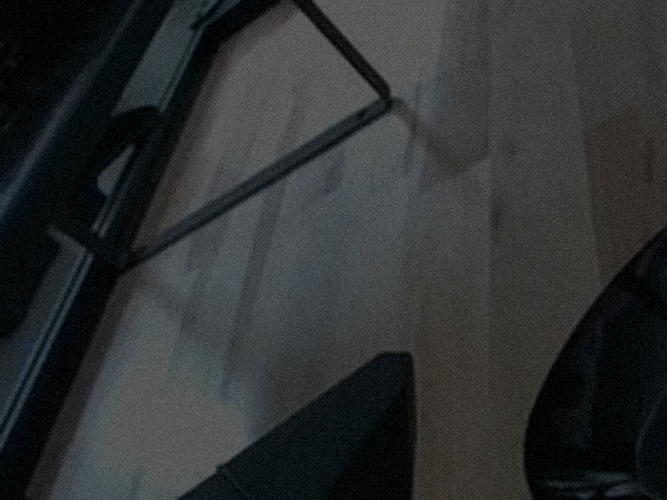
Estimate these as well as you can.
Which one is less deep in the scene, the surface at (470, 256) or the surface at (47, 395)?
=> The surface at (470, 256).
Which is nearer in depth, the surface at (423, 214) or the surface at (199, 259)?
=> The surface at (423, 214).
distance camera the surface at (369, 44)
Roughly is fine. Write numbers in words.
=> Five hundred ninety-seven millimetres.
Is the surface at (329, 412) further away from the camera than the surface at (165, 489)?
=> No.
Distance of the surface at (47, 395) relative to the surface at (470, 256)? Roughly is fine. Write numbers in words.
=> Two hundred ninety-eight millimetres.
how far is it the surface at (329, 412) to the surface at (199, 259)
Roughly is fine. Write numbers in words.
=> Four hundred sixty-six millimetres.
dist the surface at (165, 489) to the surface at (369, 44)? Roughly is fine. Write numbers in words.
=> Three hundred thirteen millimetres.
